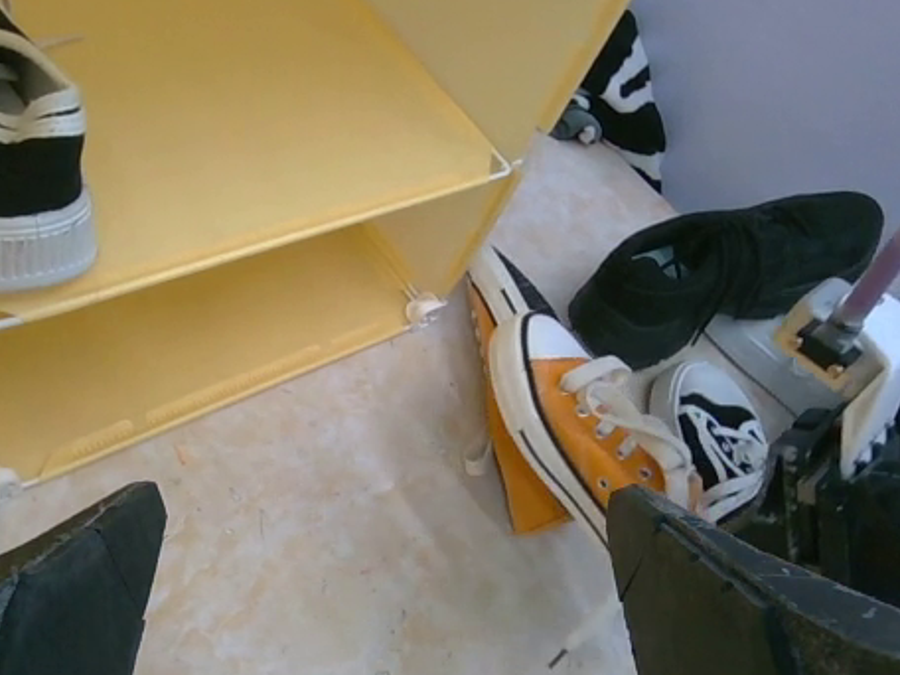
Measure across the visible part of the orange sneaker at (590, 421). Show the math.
True span ≈ 8.0 cm
Opposite edges: (531, 467), (627, 394)
Apparent span = √((627 − 531)² + (467 − 394)²) = 121 px
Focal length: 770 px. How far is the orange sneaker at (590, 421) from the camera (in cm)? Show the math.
Depth = focal length × true span ÷ apparent span = 770 × 8.0 ÷ 121 = 50.9 cm
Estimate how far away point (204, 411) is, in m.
0.519
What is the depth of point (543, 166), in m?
0.801
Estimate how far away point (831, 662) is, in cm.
7.1
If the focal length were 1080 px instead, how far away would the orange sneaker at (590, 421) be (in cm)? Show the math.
Depth = focal length × true span ÷ apparent span = 1080 × 8.0 ÷ 121 = 71.4 cm
